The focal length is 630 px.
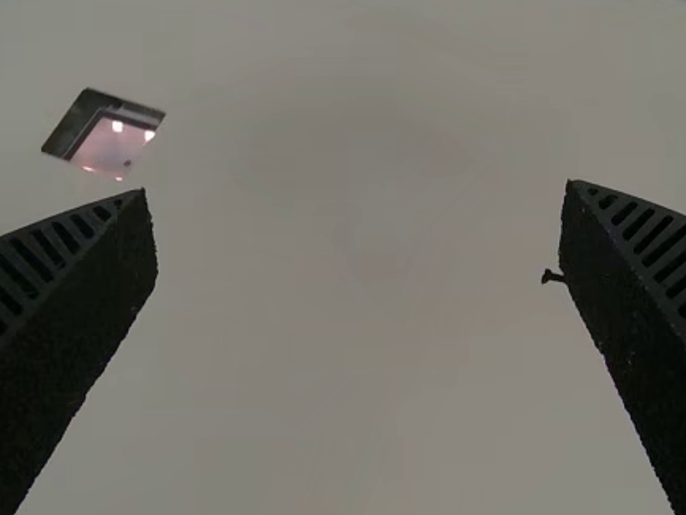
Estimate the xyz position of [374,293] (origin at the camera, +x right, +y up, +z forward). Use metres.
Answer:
(0.017, -0.019, 0.332)

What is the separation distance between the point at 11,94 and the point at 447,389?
333 mm

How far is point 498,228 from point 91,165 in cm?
24.6

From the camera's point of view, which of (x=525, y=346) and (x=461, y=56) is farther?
(x=461, y=56)

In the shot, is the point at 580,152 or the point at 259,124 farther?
the point at 259,124

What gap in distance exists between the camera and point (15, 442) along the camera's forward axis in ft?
0.280

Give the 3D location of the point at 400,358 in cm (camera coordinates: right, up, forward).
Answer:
(2.9, -5.1, 31.7)

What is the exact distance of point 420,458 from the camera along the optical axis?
0.978 ft

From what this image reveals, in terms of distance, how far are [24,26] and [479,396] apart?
389mm

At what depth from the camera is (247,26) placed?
0.414m

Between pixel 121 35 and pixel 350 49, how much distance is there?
158 mm

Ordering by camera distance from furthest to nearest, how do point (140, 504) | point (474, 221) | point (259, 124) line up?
point (259, 124) → point (474, 221) → point (140, 504)

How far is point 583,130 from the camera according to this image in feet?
1.158

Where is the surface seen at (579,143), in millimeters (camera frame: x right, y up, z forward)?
(138, 67, 350)

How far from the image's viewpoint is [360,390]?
314 millimetres

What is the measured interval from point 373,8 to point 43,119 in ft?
0.734

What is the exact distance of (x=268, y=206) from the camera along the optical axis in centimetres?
35.9

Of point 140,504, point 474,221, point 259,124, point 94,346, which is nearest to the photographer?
point 94,346

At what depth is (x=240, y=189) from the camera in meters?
0.366

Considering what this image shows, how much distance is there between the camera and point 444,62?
0.384 metres

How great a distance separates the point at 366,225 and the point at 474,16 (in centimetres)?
16.6

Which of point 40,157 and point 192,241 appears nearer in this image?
point 192,241

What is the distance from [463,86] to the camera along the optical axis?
1.231 feet
